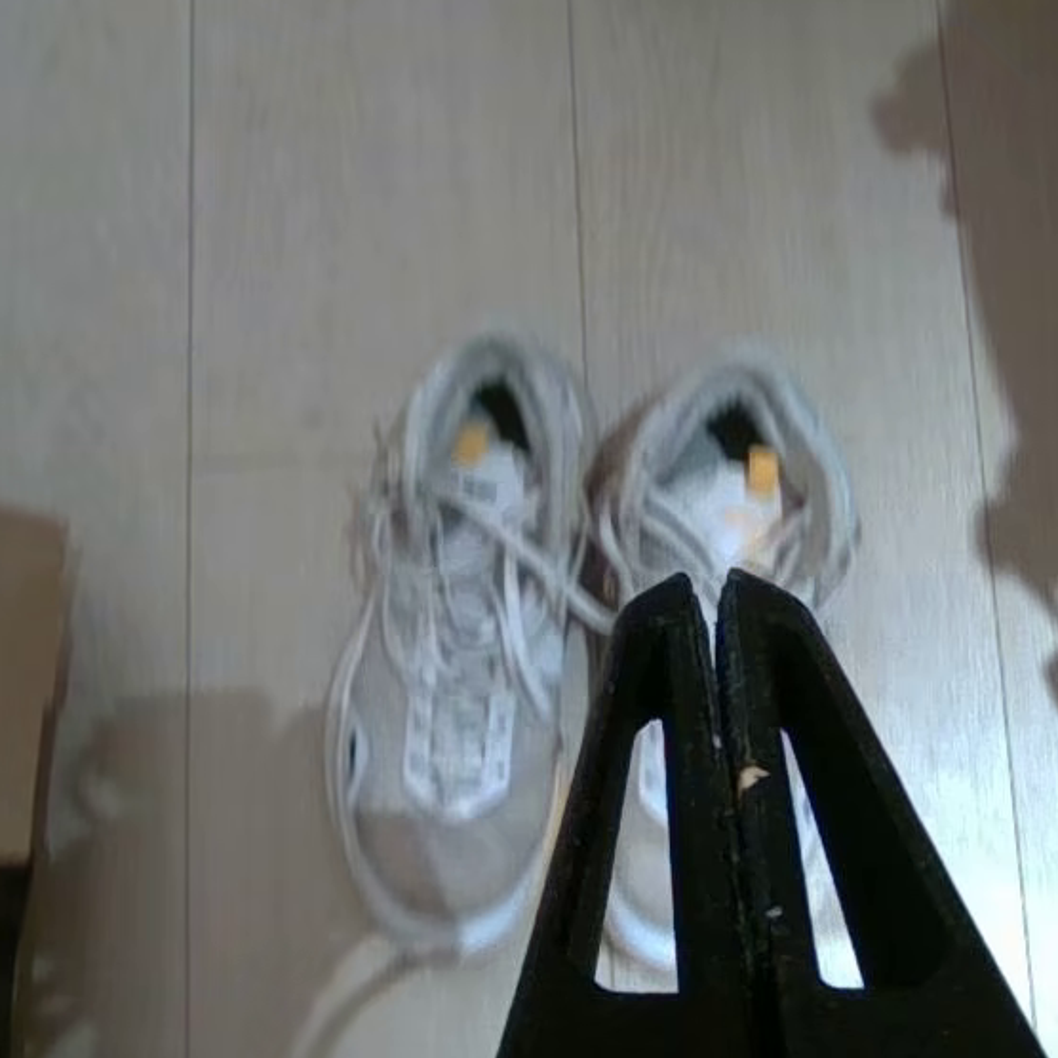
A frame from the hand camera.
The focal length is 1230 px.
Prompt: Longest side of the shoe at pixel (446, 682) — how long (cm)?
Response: 27.2 cm

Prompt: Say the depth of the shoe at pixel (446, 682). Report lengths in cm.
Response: 54.8 cm

